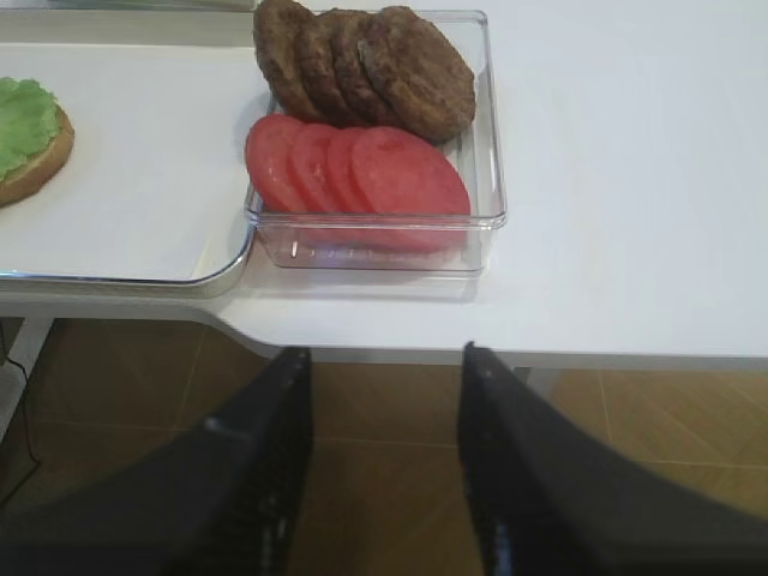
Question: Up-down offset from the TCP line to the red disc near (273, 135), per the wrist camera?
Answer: up: 0.019 meters

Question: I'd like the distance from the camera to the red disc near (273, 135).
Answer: approximately 0.319 meters

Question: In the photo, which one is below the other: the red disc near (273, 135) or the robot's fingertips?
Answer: the robot's fingertips

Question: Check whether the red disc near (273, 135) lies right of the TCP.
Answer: no

